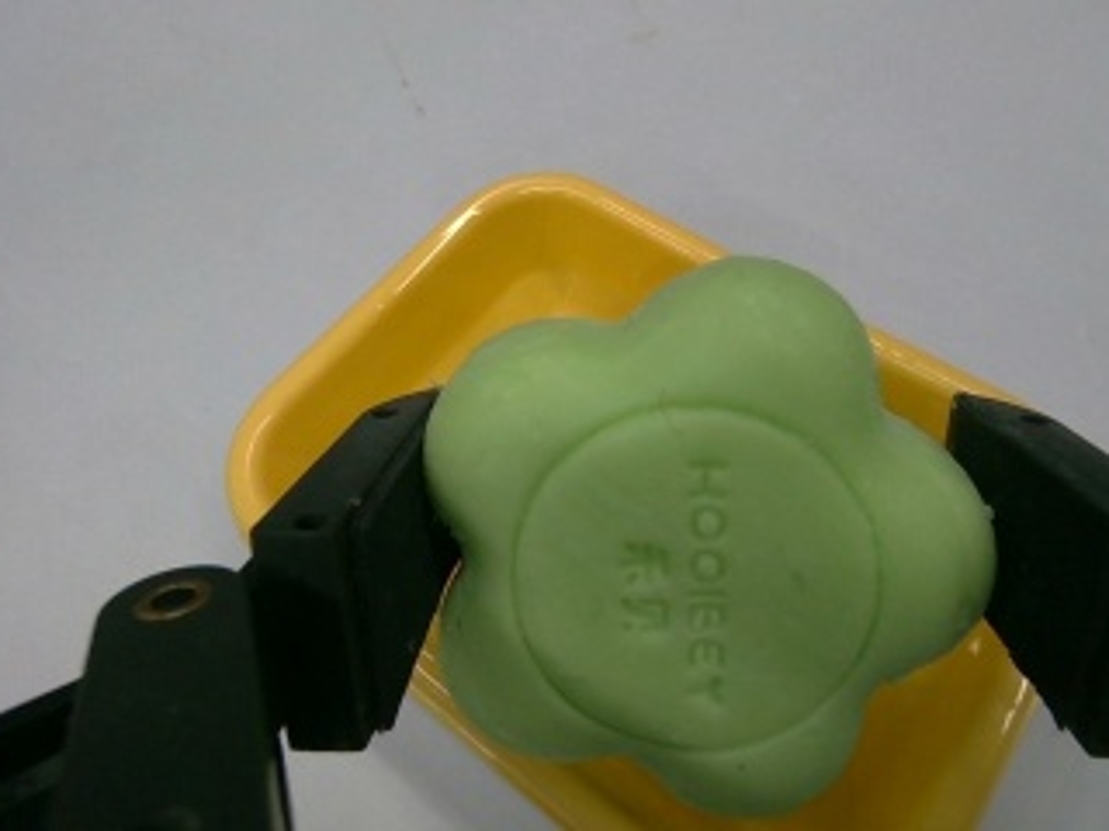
The soap bar gets reached by a sideways scan starting at the image centre if the scan goes which way, right or left? Answer: Right
If you guide a person facing the camera toward the soap bar by clock directions, with 12 straight ahead, is it closer to 3 o'clock or 9 o'clock? Answer: 9 o'clock
